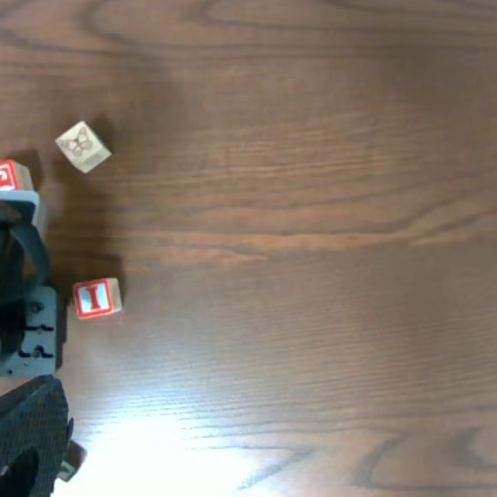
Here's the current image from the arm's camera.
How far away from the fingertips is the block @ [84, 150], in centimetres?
36.9 centimetres

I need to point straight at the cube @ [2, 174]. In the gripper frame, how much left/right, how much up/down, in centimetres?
left by 24.4 centimetres, down by 4.0 centimetres

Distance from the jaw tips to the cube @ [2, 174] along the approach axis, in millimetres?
307 millimetres

